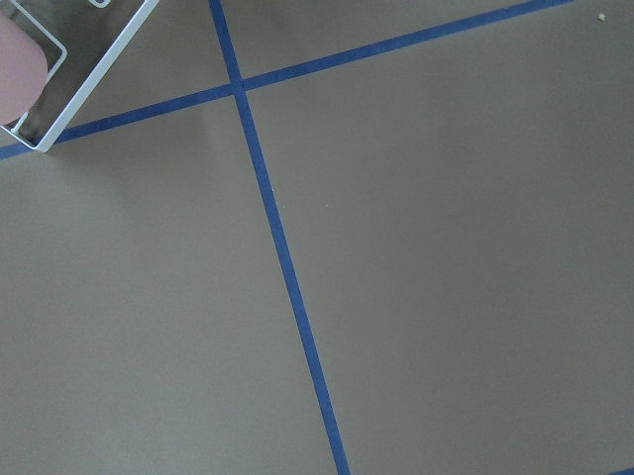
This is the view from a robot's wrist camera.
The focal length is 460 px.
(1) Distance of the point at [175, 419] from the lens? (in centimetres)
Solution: about 38.5 centimetres
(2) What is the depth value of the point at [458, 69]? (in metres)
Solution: about 0.383 metres
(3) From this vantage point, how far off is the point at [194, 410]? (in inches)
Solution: about 15.1 inches
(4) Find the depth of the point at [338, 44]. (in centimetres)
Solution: about 38.3 centimetres
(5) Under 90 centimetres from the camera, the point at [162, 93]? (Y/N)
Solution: Y
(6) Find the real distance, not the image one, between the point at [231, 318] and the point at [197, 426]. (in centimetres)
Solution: about 9.5 centimetres
